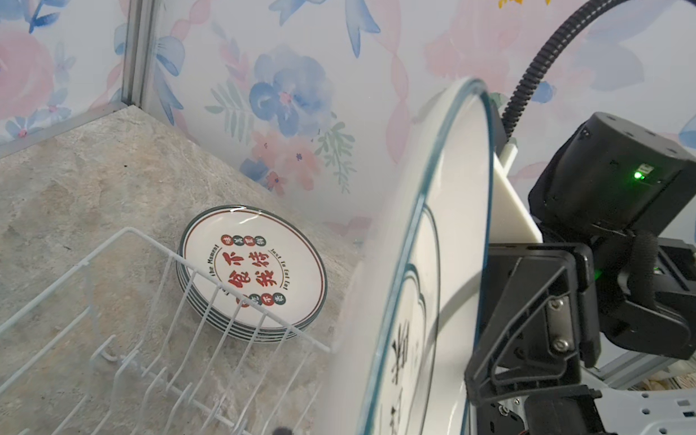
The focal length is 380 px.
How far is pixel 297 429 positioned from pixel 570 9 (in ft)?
1.89

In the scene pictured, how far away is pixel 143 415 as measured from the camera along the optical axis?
333 millimetres

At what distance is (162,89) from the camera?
69.5 cm

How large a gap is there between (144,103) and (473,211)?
74.2 cm

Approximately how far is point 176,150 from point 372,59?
35.2 centimetres

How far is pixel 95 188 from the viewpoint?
1.604 feet

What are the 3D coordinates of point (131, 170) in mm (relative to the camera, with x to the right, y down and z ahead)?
(-331, -66, 544)

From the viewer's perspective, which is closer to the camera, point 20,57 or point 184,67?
point 20,57

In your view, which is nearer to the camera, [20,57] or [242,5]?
[20,57]

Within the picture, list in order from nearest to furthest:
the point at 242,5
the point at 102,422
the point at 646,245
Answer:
the point at 646,245 < the point at 102,422 < the point at 242,5

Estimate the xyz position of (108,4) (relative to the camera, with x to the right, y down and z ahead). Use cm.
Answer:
(-37.6, -31.1, 56.1)

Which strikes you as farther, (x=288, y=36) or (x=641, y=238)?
(x=288, y=36)

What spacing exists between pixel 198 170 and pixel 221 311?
28.4cm

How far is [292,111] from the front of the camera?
2.168 ft

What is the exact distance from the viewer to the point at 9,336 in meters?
0.32

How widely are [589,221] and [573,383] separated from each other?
10.1 centimetres

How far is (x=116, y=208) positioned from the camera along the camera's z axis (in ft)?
1.58

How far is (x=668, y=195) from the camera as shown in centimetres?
25.4

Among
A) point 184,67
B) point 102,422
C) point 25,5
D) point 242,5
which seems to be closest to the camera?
point 102,422

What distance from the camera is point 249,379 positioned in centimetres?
41.1

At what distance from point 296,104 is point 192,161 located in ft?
0.66

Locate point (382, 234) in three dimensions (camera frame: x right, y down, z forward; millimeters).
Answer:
(6, 3, 73)

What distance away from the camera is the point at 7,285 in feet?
1.15
